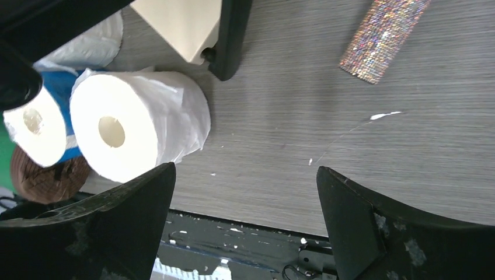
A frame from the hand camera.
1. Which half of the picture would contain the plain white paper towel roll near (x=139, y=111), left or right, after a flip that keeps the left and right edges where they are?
left
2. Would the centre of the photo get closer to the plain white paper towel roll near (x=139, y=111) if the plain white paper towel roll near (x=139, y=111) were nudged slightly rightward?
yes
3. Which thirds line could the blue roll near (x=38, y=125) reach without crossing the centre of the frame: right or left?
left
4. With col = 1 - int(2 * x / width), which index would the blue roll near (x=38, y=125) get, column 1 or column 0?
column 1
